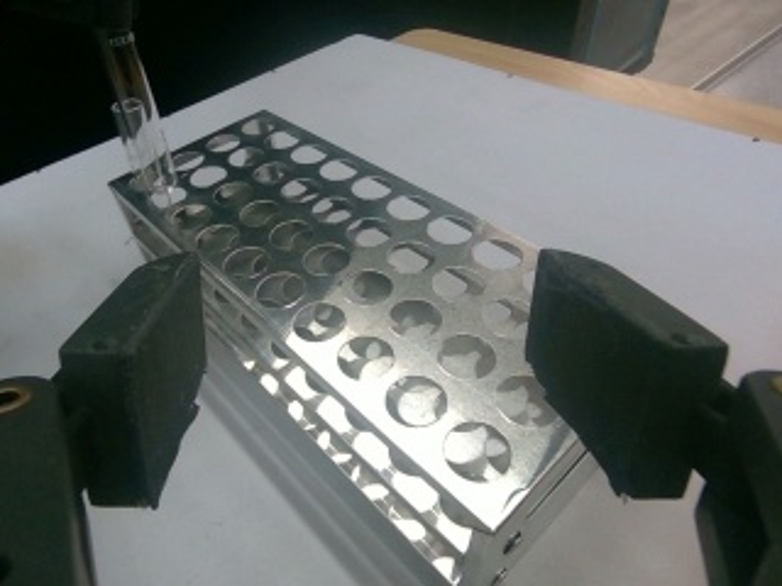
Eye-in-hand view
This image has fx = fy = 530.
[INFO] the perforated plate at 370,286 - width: 10 cm
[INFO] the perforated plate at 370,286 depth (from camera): 20 cm
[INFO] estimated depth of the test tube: 24 cm
